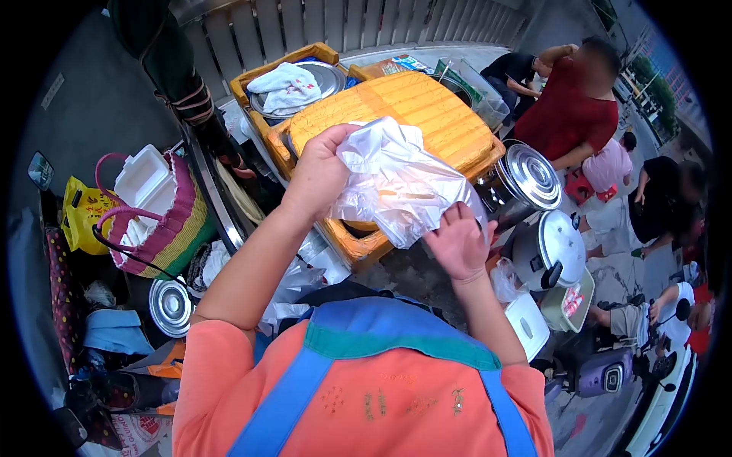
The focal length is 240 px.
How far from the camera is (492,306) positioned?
0.34 meters

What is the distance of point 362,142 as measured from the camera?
21.6cm

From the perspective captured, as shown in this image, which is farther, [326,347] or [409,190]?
[409,190]

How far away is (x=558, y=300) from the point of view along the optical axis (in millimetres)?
840

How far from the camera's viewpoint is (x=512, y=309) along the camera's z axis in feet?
2.88

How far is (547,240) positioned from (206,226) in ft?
3.79

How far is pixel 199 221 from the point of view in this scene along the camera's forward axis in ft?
1.63

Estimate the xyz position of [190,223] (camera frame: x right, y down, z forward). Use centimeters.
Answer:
(-44.7, -4.0, 46.9)

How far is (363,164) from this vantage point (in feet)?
0.73

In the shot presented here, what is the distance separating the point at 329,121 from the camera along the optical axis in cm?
52.8

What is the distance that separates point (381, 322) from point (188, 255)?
0.58 m

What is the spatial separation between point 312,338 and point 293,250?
0.11 metres

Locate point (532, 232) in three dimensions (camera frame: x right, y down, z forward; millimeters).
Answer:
(803, -32, 934)

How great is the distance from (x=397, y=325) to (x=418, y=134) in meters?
0.40

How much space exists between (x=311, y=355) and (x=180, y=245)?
20.61 inches

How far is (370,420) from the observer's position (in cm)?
16.2

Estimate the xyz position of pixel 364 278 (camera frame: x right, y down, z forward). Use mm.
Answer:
(-18, 232, 1372)

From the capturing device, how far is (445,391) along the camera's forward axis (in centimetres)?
18.8

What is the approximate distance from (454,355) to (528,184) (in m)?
0.74
